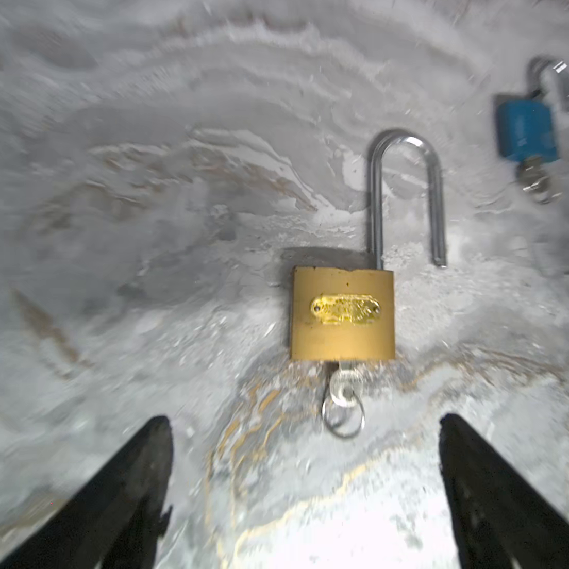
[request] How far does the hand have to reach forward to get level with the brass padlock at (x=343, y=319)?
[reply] 8.2 cm
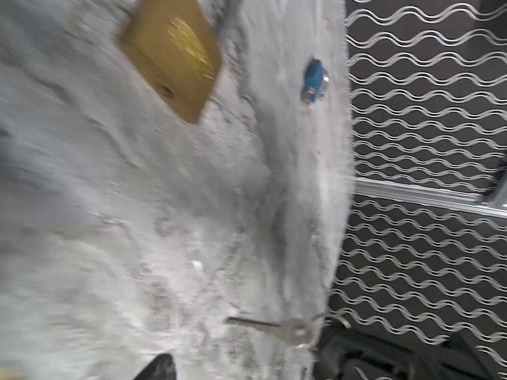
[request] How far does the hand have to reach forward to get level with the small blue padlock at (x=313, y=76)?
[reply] 33.0 cm
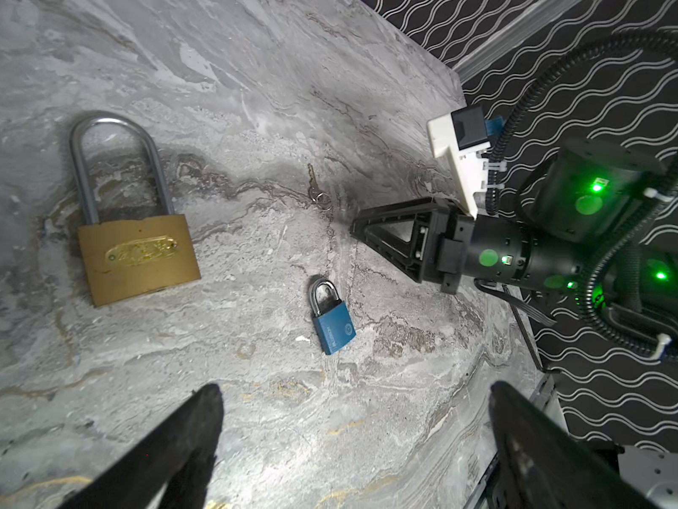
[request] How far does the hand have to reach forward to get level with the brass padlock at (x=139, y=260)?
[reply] 9.2 cm
